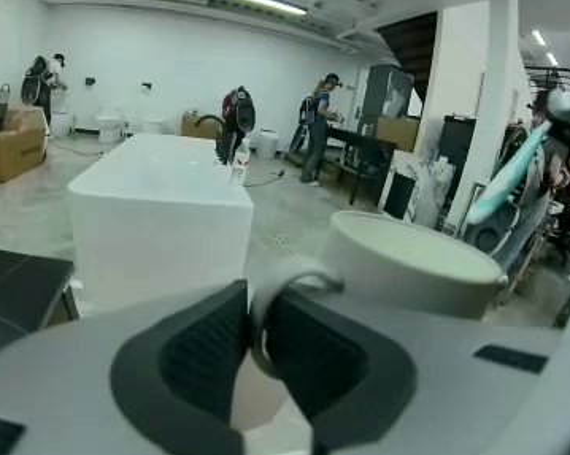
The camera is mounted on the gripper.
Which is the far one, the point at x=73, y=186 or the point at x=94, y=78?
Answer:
The point at x=94, y=78
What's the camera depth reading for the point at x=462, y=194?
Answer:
About 2.34 m
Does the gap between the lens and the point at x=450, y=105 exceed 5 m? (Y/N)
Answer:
N
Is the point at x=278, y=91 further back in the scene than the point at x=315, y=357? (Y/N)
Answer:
Y
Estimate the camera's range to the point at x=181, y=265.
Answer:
About 0.96 m
